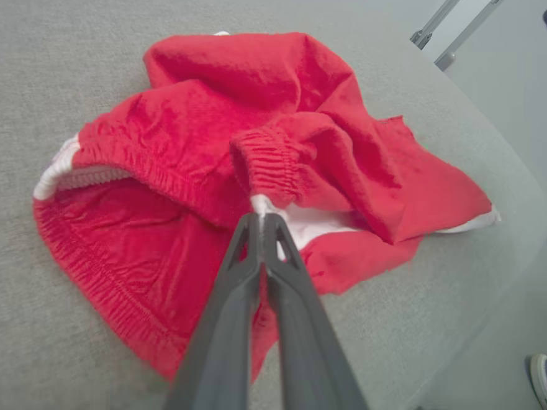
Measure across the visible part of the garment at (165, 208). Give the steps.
Real size ≈ 19.3 cm
Edge pixels: (57, 261), (366, 112)
Size in the image = √((366 − 57)² + (261 − 112)²) = 343 px
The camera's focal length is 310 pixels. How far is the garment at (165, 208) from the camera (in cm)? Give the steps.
Depth = focal length × real size ÷ size in the image = 310 × 19.3 ÷ 343 = 17.4 cm
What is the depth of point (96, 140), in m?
0.136
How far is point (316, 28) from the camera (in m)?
0.416
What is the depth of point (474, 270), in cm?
28.6
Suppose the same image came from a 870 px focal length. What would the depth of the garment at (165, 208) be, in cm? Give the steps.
Depth = focal length × real size ÷ size in the image = 870 × 19.3 ÷ 343 = 49.0 cm
